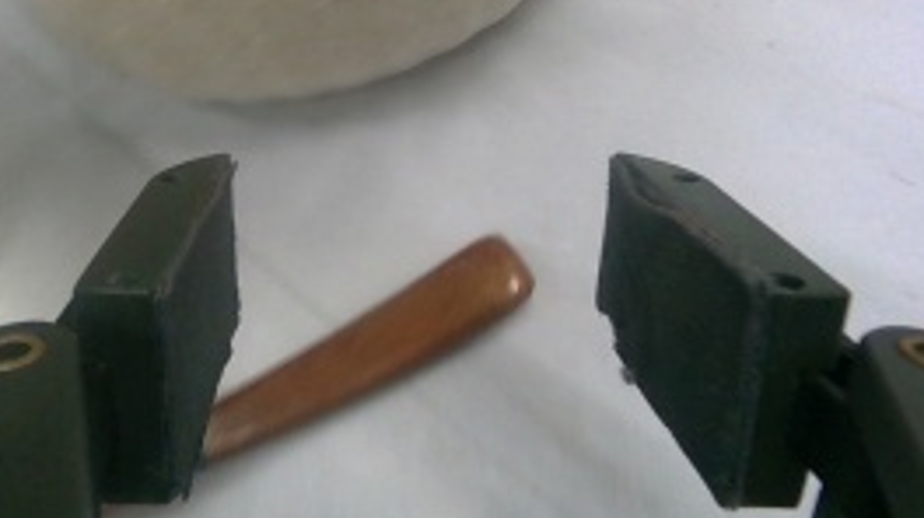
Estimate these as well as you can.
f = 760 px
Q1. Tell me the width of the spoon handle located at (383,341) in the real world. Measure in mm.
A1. 13 millimetres

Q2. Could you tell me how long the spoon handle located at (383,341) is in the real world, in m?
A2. 0.072 metres

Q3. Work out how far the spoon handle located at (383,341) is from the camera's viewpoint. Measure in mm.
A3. 147 millimetres

